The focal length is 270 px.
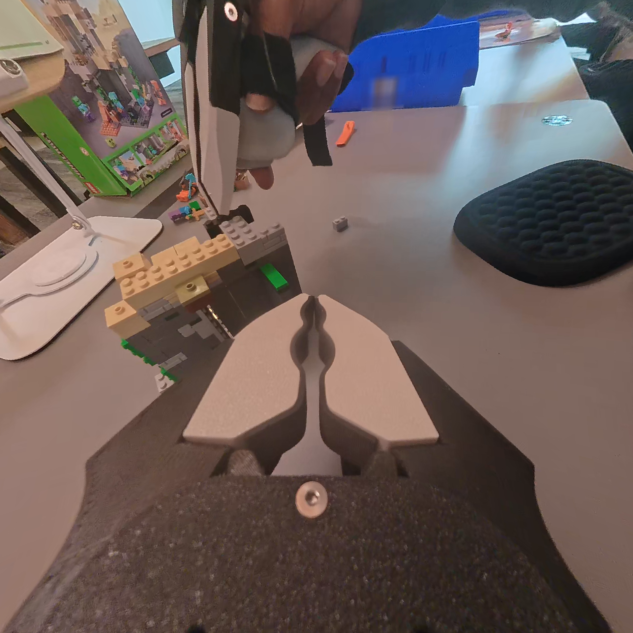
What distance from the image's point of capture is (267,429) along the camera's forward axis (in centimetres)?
6.5

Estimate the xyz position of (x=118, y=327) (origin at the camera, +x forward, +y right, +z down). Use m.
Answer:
(0.147, -0.109, 0.006)

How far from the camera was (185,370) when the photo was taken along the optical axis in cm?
19.6

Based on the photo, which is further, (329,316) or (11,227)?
(11,227)

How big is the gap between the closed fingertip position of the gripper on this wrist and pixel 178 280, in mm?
77

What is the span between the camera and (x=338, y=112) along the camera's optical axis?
1.764ft

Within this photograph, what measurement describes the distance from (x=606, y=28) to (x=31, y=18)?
3.186 ft

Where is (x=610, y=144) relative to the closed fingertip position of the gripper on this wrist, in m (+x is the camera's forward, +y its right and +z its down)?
(0.179, 0.358, -0.200)

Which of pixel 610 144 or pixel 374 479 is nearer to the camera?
pixel 374 479

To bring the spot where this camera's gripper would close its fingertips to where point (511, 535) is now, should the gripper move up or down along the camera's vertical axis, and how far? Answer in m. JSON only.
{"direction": "down", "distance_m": 0.049}

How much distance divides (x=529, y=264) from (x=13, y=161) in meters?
2.059

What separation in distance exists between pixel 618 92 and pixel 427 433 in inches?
36.17

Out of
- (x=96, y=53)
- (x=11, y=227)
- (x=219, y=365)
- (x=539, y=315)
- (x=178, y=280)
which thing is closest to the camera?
(x=219, y=365)

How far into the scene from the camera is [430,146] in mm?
390

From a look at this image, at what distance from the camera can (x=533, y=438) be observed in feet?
0.514

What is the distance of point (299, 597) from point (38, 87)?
1.464ft

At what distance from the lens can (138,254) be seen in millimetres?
157

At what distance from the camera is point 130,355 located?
0.241 meters

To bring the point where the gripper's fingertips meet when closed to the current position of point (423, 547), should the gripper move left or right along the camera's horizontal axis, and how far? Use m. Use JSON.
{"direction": "right", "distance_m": 0.019}

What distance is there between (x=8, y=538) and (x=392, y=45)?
71.0 cm

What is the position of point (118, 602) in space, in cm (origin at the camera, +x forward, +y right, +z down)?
(3.7, -2.8, 4.0)

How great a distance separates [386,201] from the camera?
32.4cm

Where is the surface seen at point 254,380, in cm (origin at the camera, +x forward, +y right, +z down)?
(7.8, -1.8, 1.9)

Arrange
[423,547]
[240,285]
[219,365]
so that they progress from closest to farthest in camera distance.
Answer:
1. [423,547]
2. [219,365]
3. [240,285]

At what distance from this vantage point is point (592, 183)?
25.5 cm

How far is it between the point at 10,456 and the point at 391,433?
0.291m

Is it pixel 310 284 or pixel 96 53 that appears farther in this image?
pixel 96 53
